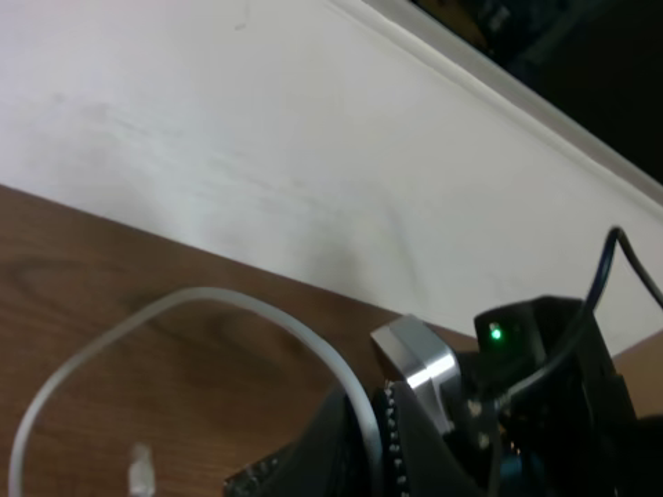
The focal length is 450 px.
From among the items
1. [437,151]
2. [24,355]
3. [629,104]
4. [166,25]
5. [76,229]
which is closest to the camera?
[166,25]

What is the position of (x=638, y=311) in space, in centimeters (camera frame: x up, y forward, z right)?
(-11.3, 75.6, 55.3)

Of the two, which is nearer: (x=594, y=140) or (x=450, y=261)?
(x=594, y=140)

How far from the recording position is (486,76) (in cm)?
44.8

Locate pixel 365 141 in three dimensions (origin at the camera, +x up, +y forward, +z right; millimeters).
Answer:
(116, 485, 38)

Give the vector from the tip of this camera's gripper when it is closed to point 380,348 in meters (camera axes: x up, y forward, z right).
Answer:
(-0.010, 0.100, 0.014)

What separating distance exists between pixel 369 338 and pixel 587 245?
0.347 m

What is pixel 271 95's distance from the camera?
445 mm

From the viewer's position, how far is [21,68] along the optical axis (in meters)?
0.424

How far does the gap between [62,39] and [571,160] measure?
532 millimetres

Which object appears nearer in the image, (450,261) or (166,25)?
(166,25)

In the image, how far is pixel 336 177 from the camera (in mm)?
521

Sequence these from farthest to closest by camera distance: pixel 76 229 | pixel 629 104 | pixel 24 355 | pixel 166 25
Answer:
pixel 629 104
pixel 76 229
pixel 24 355
pixel 166 25

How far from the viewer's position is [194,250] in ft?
1.960

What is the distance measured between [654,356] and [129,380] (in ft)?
2.918

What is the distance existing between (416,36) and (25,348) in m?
0.458

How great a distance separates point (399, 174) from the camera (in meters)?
0.519

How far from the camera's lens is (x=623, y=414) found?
224 mm

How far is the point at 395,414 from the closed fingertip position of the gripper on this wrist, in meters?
0.019

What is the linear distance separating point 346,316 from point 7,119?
1.488 ft

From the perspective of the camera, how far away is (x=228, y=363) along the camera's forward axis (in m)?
0.525

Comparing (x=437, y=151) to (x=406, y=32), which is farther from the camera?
(x=437, y=151)

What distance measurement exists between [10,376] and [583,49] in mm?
719

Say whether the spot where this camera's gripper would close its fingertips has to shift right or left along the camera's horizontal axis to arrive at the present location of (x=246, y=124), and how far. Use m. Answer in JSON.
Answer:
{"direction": "left", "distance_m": 0.093}

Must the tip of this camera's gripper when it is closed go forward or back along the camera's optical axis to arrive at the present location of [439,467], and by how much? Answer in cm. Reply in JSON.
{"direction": "back", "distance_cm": 3.4}

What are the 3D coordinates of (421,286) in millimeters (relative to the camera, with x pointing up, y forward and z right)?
(-58, 679, 140)

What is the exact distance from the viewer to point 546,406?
0.771 ft
